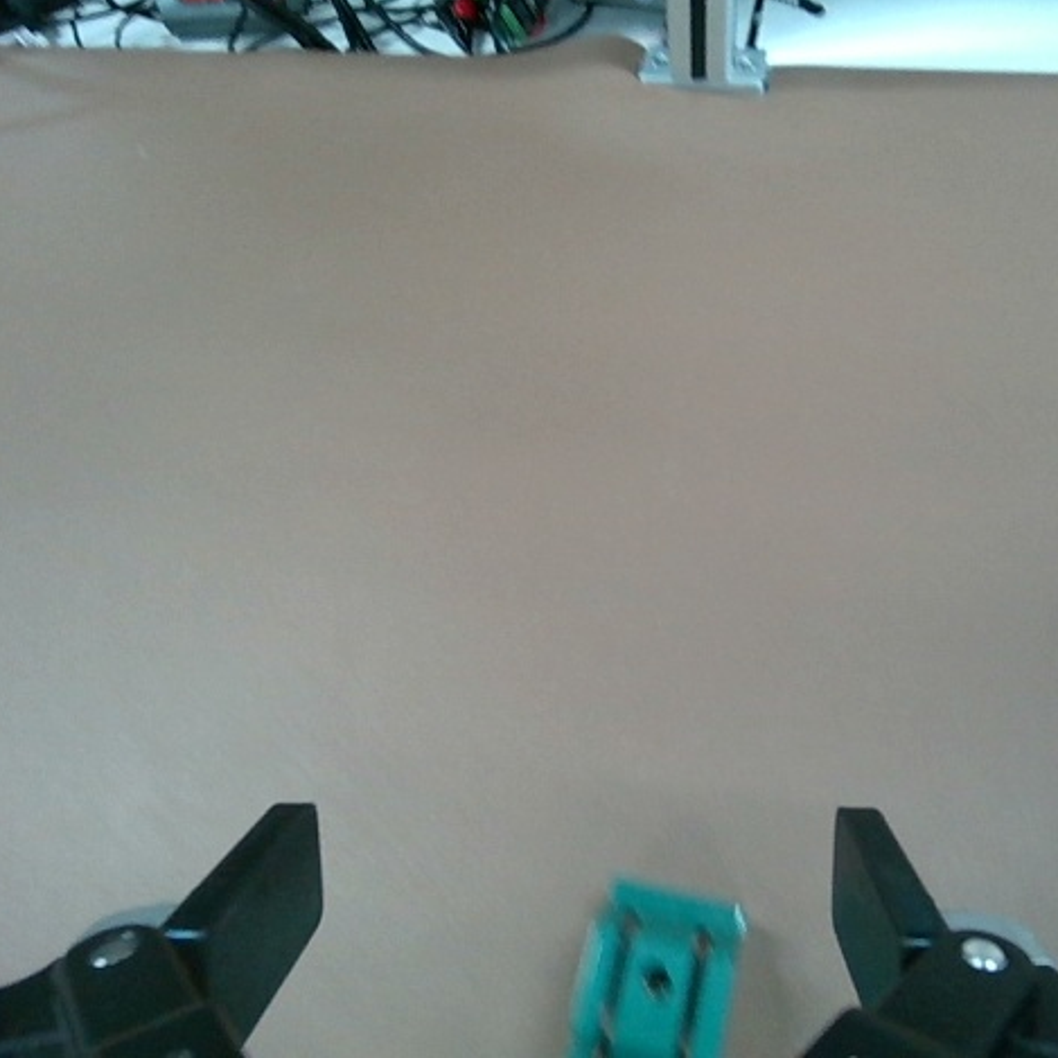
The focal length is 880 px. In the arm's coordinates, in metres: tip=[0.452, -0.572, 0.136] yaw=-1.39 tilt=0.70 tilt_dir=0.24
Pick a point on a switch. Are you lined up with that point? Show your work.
Switch: at (657, 989)
Where the gripper would land if it went straight down: (619, 949)
Gap right in the image ~ 0.010 m
Gap up in the image ~ -0.011 m
Image right, in the arm's axes = (cos(yaw), sin(yaw)) = (cos(-1.39), sin(-1.39)) = (0.180, -0.984)
Image up, in the arm's axes = (-sin(yaw), cos(yaw)) = (0.984, 0.180)
Move = gap right * image right + gap up * image up = 0.010 * (0.180, -0.984) + (-0.011) * (0.984, 0.180) = (-0.009, -0.012) m
Target = tip + move = (0.452, -0.572) + (-0.009, -0.012) = (0.443, -0.584) m
Length of the move = sqrt((-0.009)**2 + (-0.012)**2) = 0.015 m
Lined up (within 0.02 m)? 0.015 < 0.02, so yes
